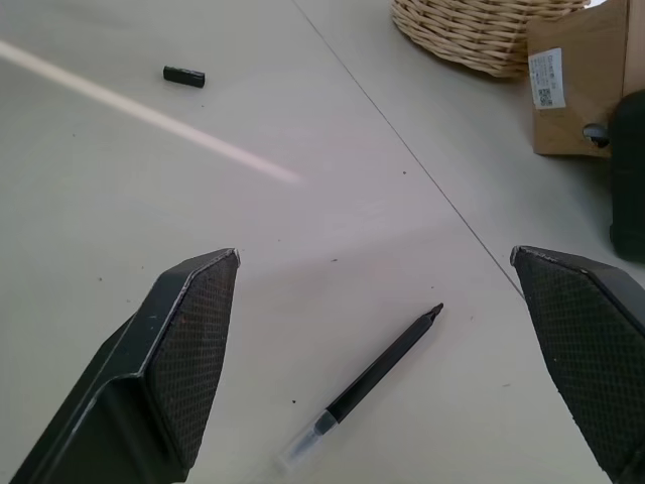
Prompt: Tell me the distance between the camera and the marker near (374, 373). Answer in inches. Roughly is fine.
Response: 9 inches

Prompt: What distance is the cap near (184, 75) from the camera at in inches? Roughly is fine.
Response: 13 inches

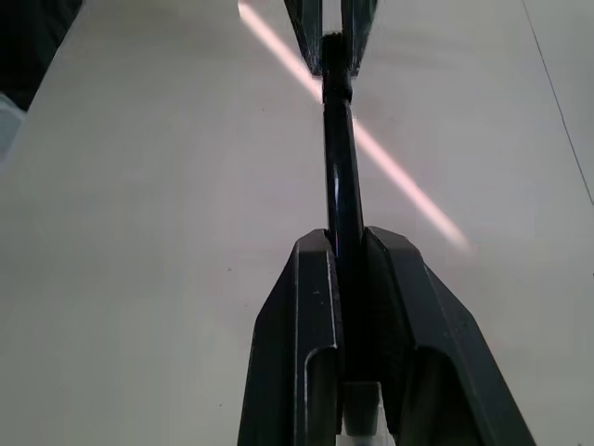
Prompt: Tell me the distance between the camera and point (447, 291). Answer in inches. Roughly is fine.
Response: 3 inches

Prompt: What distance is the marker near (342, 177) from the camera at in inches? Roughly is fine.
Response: 4 inches

